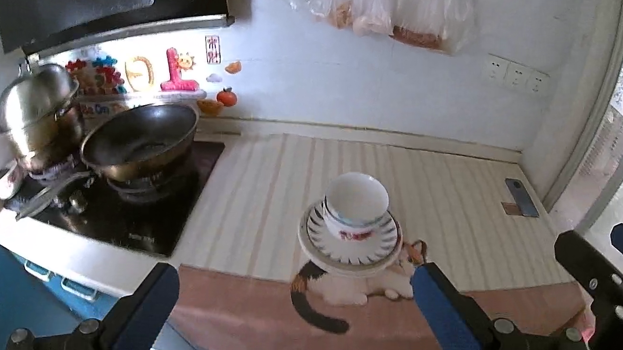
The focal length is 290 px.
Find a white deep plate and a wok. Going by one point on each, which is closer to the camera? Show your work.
White deep plate: at (351, 258), depth ≈ 47.4 cm
Wok: at (136, 143), depth ≈ 64.6 cm
Compare the depths: 47.4 < 64.6
Closer: white deep plate
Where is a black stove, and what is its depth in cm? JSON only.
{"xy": [141, 214], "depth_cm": 56.4}
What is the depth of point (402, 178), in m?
0.69
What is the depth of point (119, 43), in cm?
64.2
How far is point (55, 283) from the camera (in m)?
0.53
